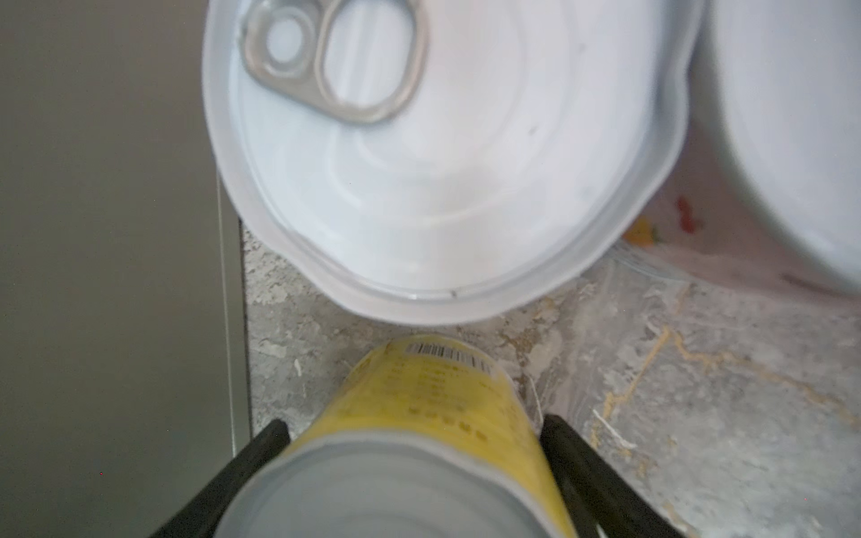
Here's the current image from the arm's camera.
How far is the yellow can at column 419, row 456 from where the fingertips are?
roughly 49 mm

